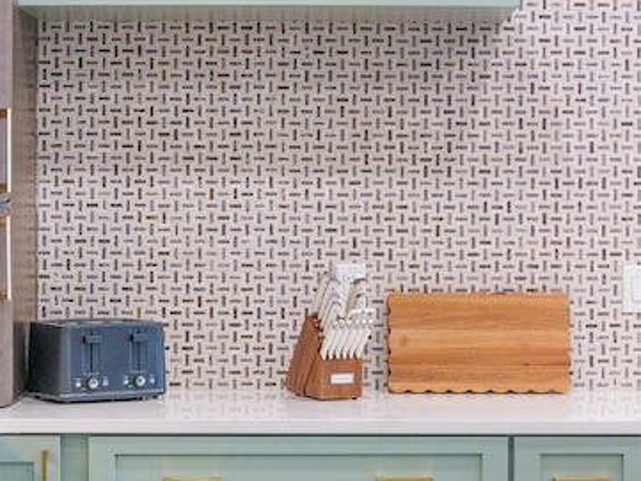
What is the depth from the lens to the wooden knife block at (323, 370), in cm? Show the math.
Opposite edges: (312, 315), (312, 400)
True span across the view ≈ 19.1 cm
Apparent span = 400 - 315 = 85 px
Focal length ≈ 1340 px
Distance from the camera = focal length × true span / apparent span = 1340 × 19.1 / 85 = 301.1 cm
